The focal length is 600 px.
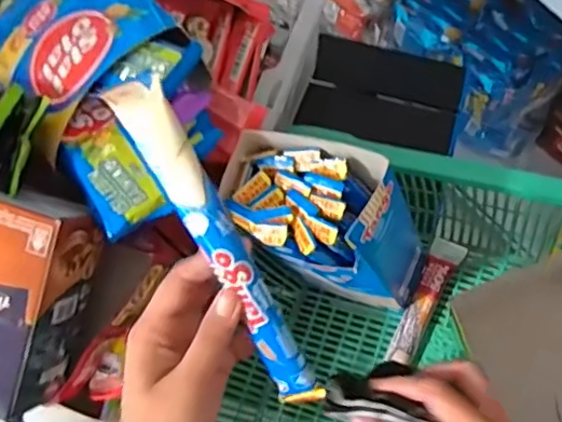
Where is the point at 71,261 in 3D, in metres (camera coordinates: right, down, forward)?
(-0.133, 0.034, 0.402)

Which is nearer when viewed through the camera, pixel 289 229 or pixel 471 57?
pixel 289 229

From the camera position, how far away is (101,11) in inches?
17.32

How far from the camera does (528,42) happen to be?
30.23 inches

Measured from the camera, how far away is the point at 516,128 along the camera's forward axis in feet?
2.59

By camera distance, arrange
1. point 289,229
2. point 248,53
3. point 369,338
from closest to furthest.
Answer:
point 289,229 → point 248,53 → point 369,338

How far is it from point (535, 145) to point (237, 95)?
0.55m

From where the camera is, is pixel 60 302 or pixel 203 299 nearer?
pixel 203 299

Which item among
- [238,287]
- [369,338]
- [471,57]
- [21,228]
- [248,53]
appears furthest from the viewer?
[471,57]

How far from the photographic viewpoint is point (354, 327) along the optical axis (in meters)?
0.56

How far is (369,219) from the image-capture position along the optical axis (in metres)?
0.40

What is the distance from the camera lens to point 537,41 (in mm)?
767

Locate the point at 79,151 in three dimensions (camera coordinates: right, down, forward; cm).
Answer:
(-12.7, -3.6, 41.0)

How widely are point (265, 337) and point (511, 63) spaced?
0.60 meters

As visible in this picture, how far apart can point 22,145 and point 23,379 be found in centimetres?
14.4

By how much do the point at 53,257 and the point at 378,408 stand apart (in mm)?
213

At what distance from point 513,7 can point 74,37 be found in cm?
58.1

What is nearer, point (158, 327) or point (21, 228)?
point (158, 327)

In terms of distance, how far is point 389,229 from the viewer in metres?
0.43

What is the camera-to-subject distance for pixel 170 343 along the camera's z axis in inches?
12.53

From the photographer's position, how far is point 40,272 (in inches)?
14.73

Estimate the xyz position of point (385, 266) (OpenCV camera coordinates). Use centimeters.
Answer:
(8.2, 4.3, 46.4)

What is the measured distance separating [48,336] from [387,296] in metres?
0.26
